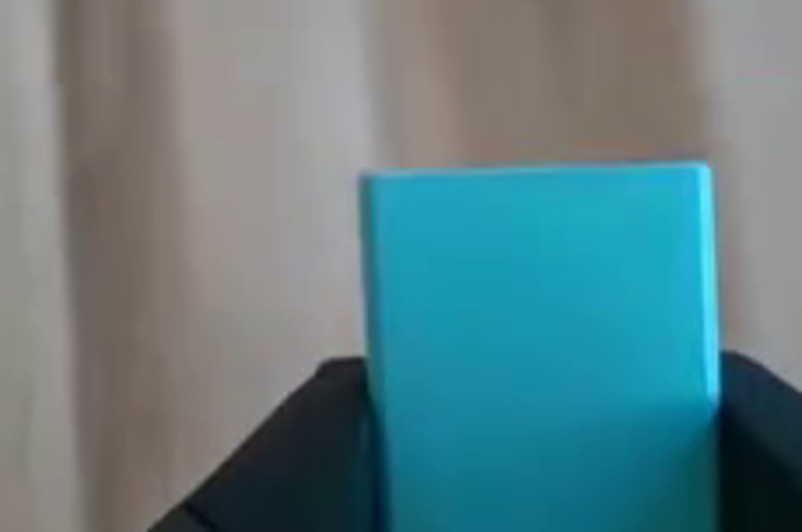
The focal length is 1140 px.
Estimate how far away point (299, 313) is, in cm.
15.5
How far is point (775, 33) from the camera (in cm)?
15.5
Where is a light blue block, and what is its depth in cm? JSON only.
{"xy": [544, 267], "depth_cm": 9.6}
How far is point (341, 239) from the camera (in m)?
0.15
